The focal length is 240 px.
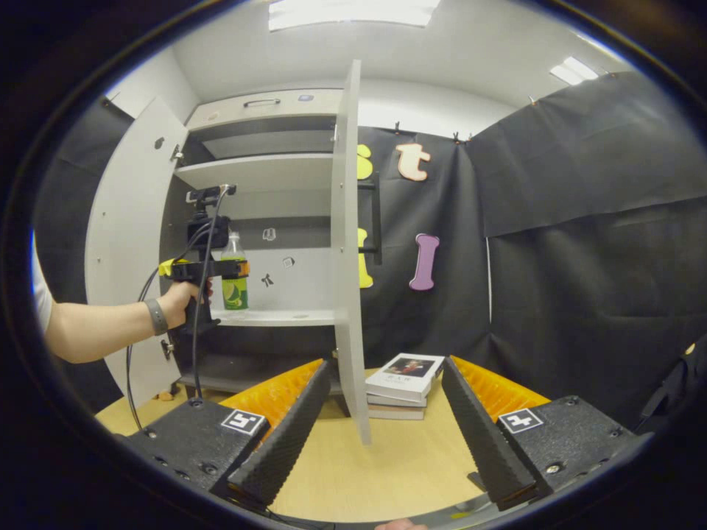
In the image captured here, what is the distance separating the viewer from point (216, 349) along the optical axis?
0.77 meters

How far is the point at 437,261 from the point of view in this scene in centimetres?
106.7

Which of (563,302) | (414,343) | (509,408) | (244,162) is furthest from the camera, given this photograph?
(414,343)

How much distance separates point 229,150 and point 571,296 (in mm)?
1401

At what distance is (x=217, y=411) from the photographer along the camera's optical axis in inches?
2.72

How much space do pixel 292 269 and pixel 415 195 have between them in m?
0.71

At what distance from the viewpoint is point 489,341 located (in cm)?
102.2

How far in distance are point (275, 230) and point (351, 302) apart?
1.893 ft

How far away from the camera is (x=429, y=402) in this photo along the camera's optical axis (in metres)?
0.64

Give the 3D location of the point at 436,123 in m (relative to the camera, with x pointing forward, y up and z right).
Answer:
(1.200, 1.053, 0.500)

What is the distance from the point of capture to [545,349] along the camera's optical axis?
686 millimetres

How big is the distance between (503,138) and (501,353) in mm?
1246

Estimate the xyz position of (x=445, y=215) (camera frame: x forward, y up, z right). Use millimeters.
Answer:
(1079, 284, 453)

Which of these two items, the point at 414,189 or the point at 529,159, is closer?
the point at 529,159

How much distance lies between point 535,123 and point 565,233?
0.59 meters

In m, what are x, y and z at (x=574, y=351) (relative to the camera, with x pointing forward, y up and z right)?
(0.545, -0.380, 0.835)

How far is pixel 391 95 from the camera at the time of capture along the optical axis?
121.6 centimetres

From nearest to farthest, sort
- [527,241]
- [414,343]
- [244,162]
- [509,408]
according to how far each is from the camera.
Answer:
[509,408] → [244,162] → [527,241] → [414,343]

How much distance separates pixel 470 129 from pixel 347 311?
1657 millimetres

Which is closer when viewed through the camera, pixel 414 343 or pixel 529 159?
pixel 529 159

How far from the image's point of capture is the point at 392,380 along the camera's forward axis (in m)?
0.65

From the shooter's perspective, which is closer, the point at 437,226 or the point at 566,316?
the point at 566,316

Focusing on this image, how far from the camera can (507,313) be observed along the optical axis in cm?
91.9
